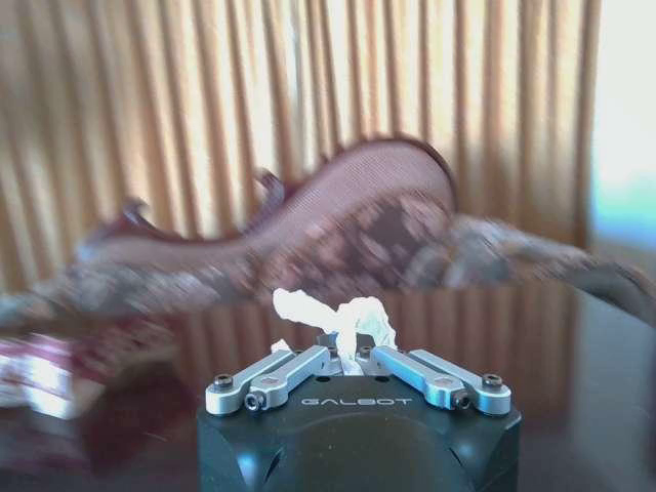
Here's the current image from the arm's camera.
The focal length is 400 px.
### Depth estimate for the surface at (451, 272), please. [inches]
43.4 inches

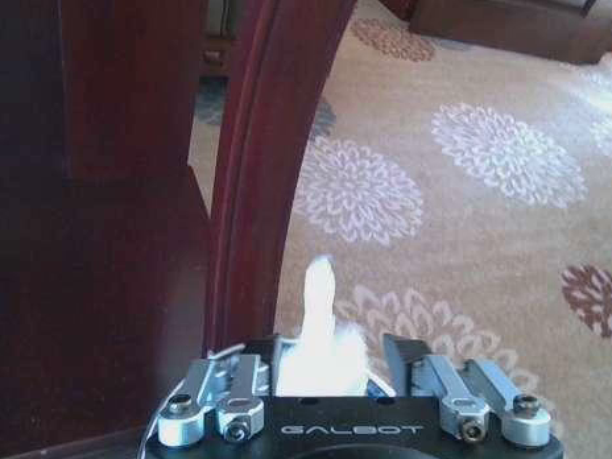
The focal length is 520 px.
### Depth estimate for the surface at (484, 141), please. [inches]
52.3 inches

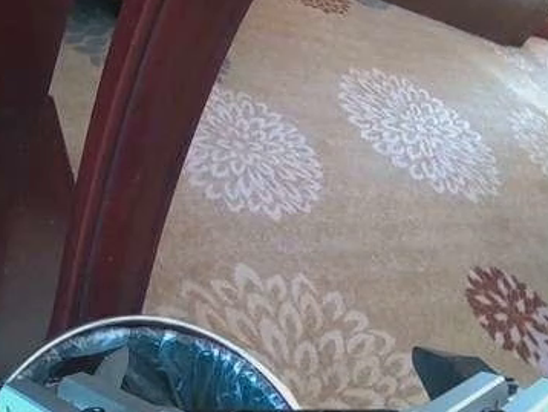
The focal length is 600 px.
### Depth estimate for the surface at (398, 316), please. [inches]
35.9 inches

